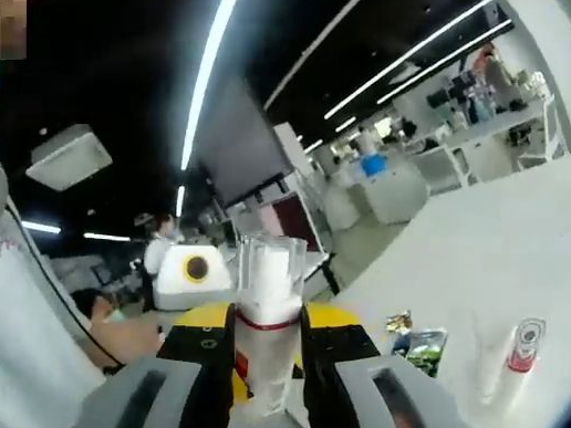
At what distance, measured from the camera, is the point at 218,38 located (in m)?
1.533

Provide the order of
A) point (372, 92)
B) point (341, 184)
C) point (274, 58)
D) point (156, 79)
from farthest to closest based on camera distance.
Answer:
1. point (372, 92)
2. point (341, 184)
3. point (274, 58)
4. point (156, 79)

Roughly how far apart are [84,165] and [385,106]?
21.491 feet

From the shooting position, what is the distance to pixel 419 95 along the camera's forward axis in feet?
14.652

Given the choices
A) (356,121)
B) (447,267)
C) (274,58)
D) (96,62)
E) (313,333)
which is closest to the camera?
(313,333)

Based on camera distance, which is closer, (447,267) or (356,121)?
(447,267)

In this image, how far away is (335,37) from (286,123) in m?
2.686

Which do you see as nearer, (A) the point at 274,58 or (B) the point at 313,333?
(B) the point at 313,333

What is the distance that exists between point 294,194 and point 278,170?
158mm

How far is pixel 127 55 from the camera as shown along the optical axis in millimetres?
1445

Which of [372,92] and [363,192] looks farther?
[372,92]

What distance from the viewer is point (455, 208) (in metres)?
0.826

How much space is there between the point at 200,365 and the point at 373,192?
127.71 inches

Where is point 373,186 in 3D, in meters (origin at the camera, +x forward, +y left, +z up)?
(2.996, -1.190, 0.360)

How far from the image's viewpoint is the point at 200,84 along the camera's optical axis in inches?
80.68

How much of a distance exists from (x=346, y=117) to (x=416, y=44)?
9.005 ft

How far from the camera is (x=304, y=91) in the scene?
4.168 metres

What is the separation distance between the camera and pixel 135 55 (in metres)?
1.502

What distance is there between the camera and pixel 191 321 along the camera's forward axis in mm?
87

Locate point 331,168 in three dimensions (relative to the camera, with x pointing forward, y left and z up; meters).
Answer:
(5.561, -1.124, 1.092)

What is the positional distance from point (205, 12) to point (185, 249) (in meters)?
2.289

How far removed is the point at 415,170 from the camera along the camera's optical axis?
94.05 inches

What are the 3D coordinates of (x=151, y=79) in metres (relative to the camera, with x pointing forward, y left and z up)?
(1.915, 1.433, 1.453)
